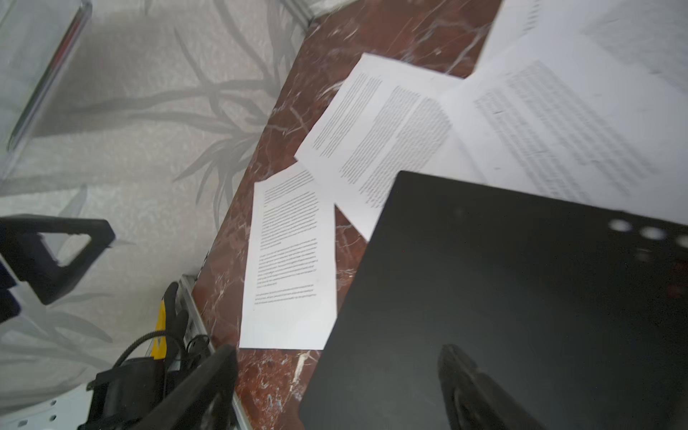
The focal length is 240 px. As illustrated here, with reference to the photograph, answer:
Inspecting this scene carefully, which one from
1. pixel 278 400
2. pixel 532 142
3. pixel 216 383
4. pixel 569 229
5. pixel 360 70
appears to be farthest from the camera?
pixel 360 70

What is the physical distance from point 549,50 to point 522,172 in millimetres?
120

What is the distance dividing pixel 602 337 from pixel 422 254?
0.133 meters

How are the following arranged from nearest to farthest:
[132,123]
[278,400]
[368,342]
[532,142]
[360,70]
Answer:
[532,142] < [368,342] < [278,400] < [360,70] < [132,123]

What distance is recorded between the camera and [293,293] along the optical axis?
0.363 m

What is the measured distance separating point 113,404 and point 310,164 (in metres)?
0.410

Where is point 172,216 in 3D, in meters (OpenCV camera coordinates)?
(-0.399, -0.002, 0.600)

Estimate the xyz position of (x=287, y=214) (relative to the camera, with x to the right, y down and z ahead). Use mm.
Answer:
(-84, -4, 430)

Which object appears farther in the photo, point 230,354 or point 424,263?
point 424,263

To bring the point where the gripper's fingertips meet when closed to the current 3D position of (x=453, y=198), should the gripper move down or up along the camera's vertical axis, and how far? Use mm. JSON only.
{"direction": "up", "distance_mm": 68}

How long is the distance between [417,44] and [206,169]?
53.3 cm

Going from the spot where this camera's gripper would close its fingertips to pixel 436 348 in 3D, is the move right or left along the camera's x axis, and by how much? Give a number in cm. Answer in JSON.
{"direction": "right", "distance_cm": 9.4}

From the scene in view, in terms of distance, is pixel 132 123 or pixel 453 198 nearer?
pixel 453 198

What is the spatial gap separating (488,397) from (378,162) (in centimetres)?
29.1

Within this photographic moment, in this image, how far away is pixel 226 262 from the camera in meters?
0.521

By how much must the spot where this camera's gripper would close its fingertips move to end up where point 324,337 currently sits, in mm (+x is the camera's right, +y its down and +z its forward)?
(-12, 90, 209)

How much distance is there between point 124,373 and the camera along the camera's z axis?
1.089ft

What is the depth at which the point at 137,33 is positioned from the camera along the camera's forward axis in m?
0.475

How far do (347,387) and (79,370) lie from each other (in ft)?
2.304

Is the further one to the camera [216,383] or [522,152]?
[522,152]

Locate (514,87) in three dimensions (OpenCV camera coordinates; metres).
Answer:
(0.181, -0.122, 0.245)

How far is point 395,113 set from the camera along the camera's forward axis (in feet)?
1.108

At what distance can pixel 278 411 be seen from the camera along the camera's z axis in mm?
316

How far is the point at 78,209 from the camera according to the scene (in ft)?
1.615

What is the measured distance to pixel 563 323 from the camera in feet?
0.570

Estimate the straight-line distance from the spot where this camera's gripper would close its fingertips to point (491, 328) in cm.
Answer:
17.1

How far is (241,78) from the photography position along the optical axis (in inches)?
23.95
